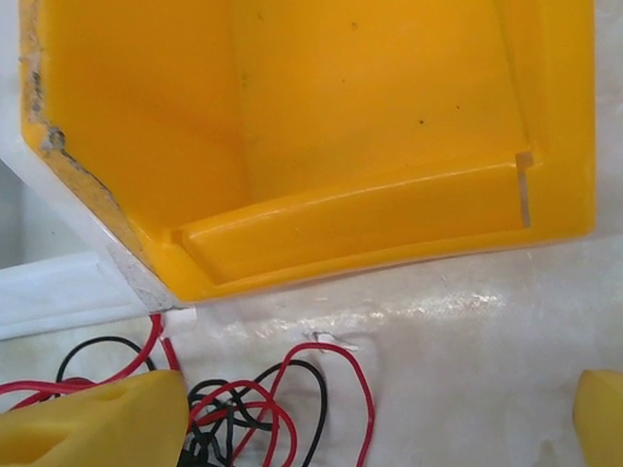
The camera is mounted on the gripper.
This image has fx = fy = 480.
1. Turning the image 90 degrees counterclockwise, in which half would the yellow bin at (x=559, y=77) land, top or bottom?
top
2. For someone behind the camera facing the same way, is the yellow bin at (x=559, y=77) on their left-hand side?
no
